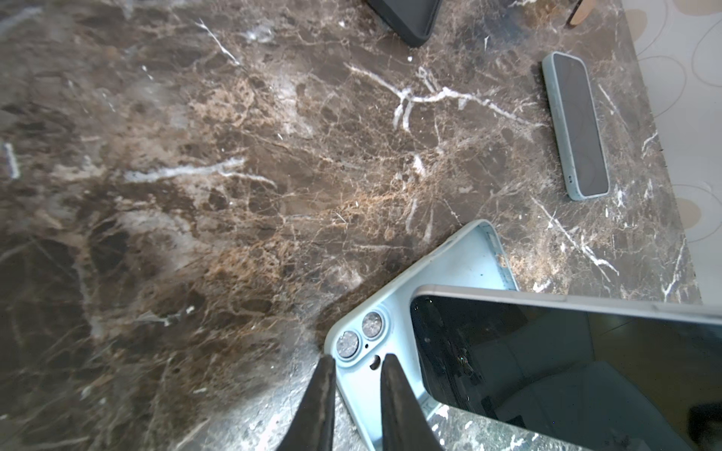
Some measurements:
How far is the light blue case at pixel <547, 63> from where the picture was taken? 0.265 m.
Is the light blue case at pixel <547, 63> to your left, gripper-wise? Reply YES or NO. NO.
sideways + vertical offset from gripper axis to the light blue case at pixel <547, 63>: Right by 0.203 m, up by 0.111 m.
